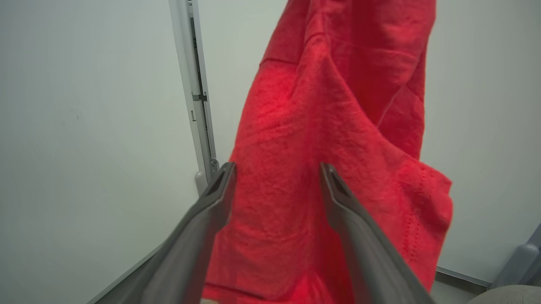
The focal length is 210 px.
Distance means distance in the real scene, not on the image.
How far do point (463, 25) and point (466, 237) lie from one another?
0.508 m

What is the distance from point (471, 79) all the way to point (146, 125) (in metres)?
0.753

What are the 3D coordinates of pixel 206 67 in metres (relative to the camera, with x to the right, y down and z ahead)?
(-0.216, -0.284, 0.697)

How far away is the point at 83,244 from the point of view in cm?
45.6

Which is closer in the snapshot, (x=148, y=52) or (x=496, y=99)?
(x=496, y=99)

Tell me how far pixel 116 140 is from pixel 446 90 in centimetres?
75.3

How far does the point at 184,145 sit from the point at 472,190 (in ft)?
2.579

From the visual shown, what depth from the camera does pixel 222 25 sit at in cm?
60.9

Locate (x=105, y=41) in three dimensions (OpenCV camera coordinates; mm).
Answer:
(-343, -230, 414)

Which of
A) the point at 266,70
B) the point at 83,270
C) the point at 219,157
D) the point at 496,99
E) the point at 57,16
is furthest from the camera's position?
the point at 219,157

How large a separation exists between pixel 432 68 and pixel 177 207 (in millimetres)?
792

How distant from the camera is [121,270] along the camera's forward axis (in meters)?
0.550

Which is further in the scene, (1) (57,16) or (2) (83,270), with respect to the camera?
(2) (83,270)

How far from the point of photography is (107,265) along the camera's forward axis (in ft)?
1.683

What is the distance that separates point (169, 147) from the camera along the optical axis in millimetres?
610

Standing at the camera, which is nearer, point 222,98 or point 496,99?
point 496,99

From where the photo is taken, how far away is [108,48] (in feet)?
1.385

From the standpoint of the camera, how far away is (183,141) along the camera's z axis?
64.9 centimetres

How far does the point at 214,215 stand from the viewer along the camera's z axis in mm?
84

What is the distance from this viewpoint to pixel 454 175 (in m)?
0.481

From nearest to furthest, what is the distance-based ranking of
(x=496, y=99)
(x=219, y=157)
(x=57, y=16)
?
(x=57, y=16)
(x=496, y=99)
(x=219, y=157)

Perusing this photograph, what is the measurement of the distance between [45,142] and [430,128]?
80.2 cm

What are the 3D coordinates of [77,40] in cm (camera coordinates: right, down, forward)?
(-36.7, -21.2, 37.3)
